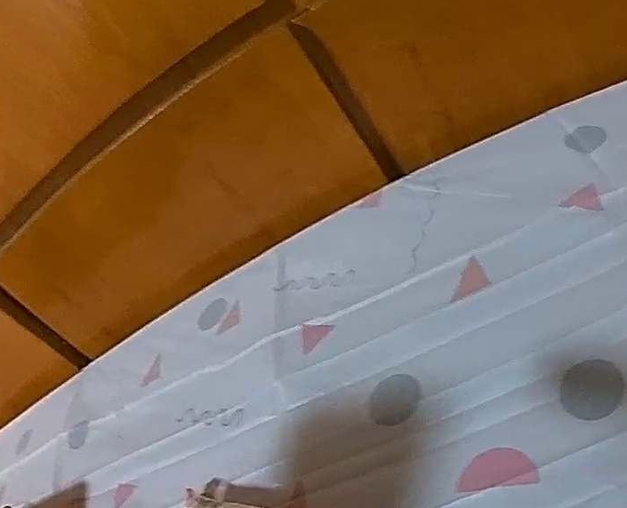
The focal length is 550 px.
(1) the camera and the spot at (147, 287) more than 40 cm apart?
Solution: Yes
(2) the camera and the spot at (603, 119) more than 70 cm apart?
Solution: No
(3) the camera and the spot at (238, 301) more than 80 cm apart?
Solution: No
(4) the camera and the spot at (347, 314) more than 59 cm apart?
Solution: No
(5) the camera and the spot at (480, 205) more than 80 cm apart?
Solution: No
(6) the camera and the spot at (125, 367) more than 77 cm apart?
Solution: No
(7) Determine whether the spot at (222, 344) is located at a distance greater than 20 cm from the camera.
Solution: Yes
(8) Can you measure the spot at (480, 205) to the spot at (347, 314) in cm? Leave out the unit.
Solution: 11.2
